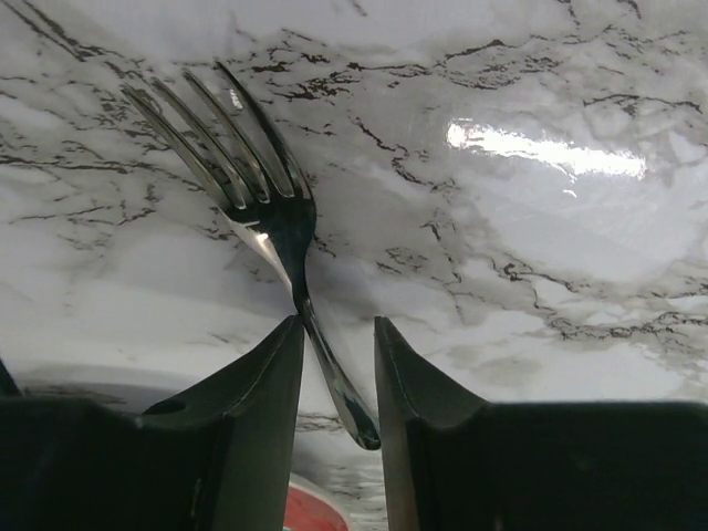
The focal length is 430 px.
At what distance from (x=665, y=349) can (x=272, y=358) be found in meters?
0.163

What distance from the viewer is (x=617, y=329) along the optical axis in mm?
165

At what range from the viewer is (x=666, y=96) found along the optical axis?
106 millimetres

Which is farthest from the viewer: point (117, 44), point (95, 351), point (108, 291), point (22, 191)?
point (95, 351)

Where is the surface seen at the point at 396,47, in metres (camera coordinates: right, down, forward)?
(0.009, -0.050, 0.096)

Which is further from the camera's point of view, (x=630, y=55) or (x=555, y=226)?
(x=555, y=226)

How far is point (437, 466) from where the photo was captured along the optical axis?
4.7 centimetres

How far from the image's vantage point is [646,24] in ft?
0.311

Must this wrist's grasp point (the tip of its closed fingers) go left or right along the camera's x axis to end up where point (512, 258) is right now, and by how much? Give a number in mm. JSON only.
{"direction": "right", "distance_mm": 56}

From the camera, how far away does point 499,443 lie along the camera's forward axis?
0.102 ft

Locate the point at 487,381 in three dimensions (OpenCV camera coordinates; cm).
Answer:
(5.6, 4.7, 18.5)

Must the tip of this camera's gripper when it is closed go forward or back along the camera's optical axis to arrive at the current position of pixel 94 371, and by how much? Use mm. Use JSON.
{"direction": "forward", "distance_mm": 22}

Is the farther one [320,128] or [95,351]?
[95,351]

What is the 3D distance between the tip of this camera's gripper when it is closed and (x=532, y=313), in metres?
0.071

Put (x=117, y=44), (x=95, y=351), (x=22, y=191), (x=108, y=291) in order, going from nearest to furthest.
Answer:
1. (x=117, y=44)
2. (x=22, y=191)
3. (x=108, y=291)
4. (x=95, y=351)

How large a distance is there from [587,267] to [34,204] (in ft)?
0.554

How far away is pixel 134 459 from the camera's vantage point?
41mm

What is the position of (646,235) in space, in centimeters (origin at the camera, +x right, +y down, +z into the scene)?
(9.1, -1.1, 13.4)

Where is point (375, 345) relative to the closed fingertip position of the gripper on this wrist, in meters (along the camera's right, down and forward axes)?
(0.012, 0.003, -0.021)

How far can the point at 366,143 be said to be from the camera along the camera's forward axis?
4.37 inches

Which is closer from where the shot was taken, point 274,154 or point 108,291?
point 274,154

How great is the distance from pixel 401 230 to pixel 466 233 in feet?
0.066

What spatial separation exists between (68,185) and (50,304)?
53 millimetres

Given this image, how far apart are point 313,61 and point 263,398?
73 millimetres

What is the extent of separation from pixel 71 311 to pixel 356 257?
0.101m

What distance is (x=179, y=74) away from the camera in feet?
0.321

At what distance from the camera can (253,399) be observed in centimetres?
7.7
